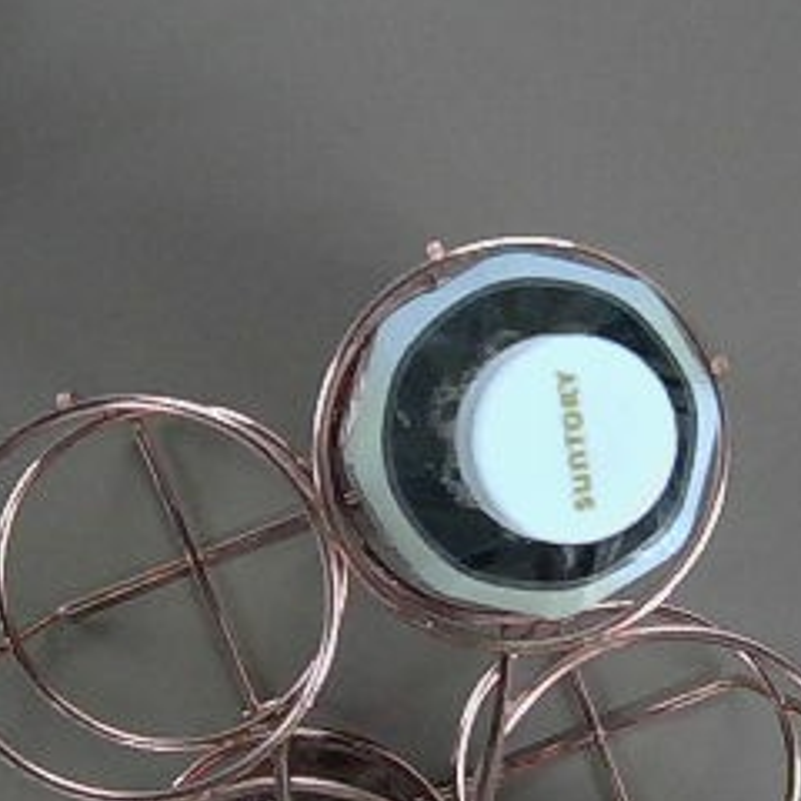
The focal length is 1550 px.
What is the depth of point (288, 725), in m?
0.398
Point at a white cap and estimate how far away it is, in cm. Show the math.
Pixel: (565, 418)
Opposite edges: (458, 438), (675, 438)
Apparent size = 675 − 458 = 217 px
Physical size ≈ 3.7 cm
Distance = focal length × physical size ÷ apparent size = 1550 × 3.7 ÷ 217 = 26.4 cm
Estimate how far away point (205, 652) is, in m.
0.439
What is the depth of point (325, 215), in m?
0.433
